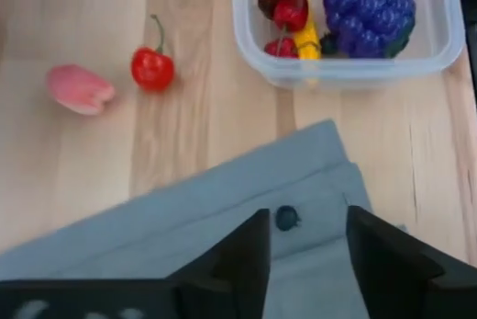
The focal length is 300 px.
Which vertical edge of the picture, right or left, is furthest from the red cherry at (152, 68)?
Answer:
right
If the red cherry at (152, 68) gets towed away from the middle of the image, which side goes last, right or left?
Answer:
right
